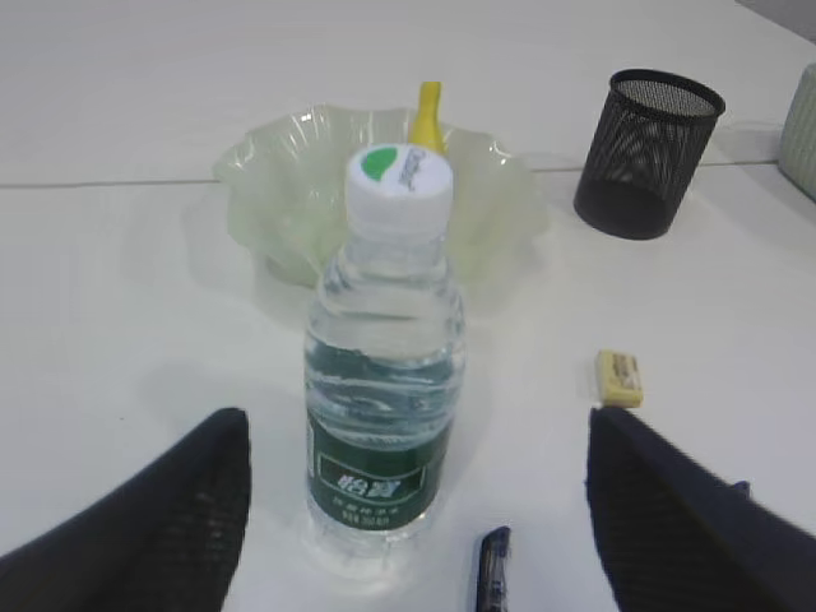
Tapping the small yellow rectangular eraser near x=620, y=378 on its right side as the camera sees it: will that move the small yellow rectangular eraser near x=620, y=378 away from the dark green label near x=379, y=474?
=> no
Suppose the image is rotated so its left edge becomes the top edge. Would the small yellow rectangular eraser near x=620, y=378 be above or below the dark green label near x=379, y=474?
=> below
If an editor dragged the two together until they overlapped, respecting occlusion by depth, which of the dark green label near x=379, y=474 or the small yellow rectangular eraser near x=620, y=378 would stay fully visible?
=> the dark green label
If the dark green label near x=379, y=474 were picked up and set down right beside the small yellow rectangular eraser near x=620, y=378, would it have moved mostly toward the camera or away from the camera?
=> away from the camera
